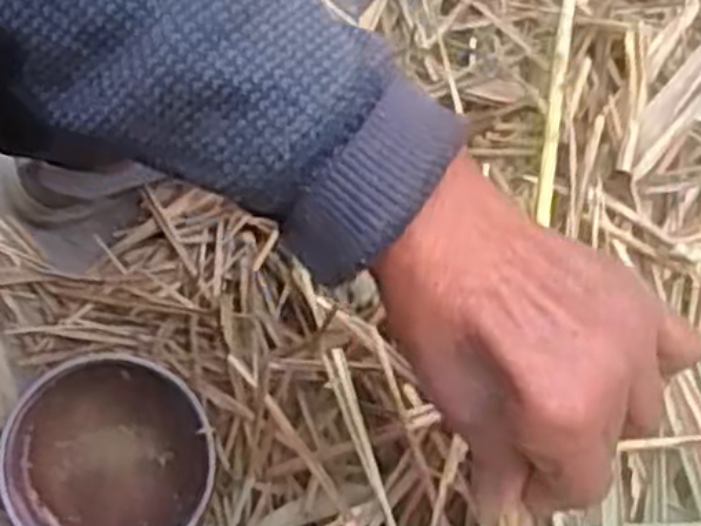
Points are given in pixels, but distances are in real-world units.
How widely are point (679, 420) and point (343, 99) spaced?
0.385m

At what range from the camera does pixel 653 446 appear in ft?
2.070

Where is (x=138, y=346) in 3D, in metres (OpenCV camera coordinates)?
(-0.179, 0.070, 0.854)

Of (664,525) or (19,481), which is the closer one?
(664,525)

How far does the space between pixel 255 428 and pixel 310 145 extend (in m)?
0.501

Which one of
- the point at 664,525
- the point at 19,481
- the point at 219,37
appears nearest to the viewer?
the point at 219,37

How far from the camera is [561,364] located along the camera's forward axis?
34.3 centimetres

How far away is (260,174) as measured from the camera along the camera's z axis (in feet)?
1.150

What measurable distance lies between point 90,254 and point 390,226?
0.568 meters

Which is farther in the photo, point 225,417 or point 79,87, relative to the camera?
point 225,417

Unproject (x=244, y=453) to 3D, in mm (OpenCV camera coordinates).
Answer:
(-85, 153, 817)

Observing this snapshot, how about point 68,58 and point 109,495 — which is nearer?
point 68,58

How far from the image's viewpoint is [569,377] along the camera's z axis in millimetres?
341

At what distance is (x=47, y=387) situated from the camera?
82.1 centimetres

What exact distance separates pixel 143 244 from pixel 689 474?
467 mm

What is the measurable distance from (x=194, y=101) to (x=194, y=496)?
0.529 m

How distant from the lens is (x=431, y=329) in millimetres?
357

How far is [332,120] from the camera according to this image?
341 mm

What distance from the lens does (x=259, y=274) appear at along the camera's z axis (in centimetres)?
85.6

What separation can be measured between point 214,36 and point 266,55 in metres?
0.019

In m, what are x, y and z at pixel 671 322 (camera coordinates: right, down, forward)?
(0.117, 0.022, 0.384)

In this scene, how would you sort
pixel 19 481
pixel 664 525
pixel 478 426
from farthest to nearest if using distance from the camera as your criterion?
pixel 19 481
pixel 664 525
pixel 478 426

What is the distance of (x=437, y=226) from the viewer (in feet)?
1.150
